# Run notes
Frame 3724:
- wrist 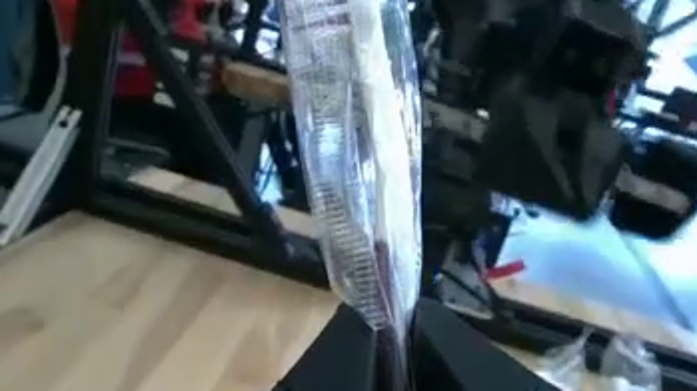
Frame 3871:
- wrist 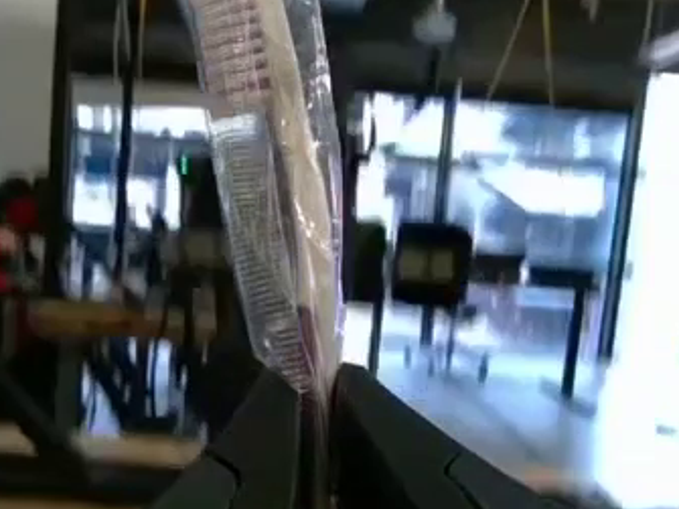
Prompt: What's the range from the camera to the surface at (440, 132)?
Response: Roughly 4.528 m

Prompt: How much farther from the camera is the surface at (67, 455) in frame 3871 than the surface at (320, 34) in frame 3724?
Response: 0.463 m

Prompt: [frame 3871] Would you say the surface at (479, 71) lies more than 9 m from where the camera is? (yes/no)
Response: No

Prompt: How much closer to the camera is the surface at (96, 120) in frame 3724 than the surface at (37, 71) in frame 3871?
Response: 2.814 m

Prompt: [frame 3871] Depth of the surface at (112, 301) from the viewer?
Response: Roughly 1.702 m

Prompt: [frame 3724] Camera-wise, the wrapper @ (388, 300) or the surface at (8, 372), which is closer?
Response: The wrapper @ (388, 300)

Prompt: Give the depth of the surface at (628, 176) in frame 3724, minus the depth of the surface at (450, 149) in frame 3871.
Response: -4.158 m

